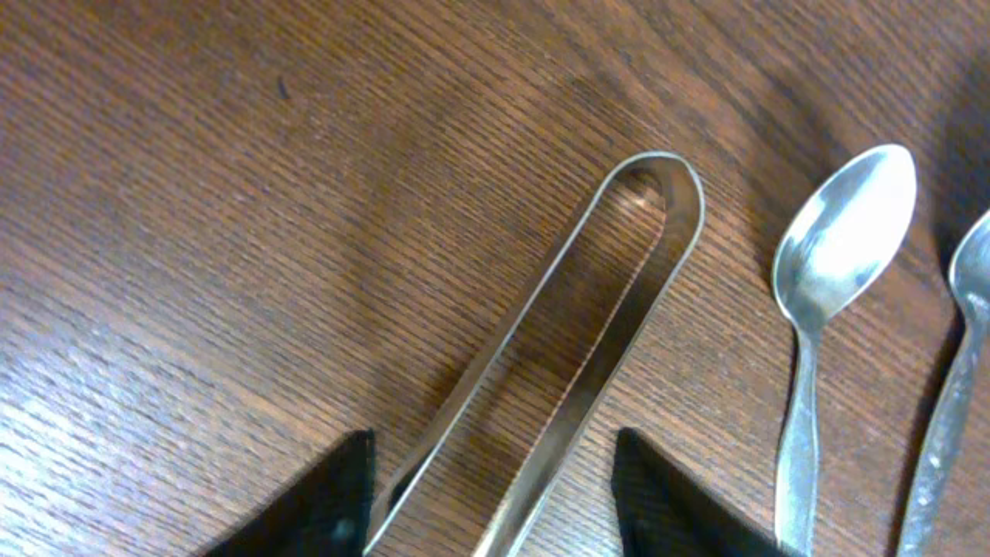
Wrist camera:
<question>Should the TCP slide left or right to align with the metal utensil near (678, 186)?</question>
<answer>Right.</answer>
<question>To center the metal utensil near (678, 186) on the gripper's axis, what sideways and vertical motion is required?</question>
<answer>43 mm to the right, 40 mm up.</answer>
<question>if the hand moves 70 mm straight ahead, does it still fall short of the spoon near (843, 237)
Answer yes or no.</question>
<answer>No.</answer>
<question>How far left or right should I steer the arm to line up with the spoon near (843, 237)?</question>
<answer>76 mm to the right.</answer>
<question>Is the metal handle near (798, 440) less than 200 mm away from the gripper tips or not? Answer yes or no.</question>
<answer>Yes.</answer>
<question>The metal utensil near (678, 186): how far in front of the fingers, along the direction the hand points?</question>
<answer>44 mm.</answer>
